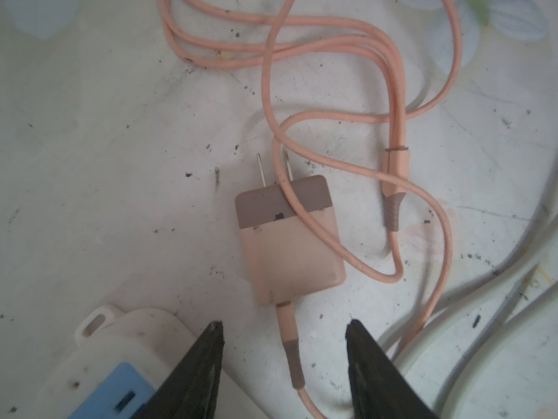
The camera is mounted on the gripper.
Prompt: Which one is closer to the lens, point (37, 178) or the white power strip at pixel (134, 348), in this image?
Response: the white power strip at pixel (134, 348)

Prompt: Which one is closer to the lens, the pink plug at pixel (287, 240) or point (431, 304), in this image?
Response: the pink plug at pixel (287, 240)

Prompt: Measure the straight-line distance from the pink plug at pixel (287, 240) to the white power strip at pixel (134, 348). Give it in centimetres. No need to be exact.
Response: about 7 centimetres

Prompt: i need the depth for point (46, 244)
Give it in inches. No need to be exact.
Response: about 5 inches

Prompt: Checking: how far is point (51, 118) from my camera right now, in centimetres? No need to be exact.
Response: about 12 centimetres

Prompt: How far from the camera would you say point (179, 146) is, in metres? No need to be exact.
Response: about 0.12 metres

